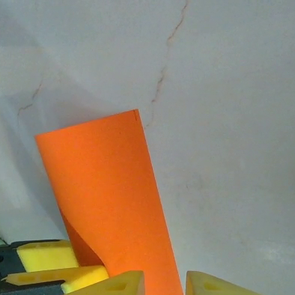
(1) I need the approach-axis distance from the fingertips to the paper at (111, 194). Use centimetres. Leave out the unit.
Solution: 9.1
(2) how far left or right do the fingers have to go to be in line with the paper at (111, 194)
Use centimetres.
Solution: left 3.3
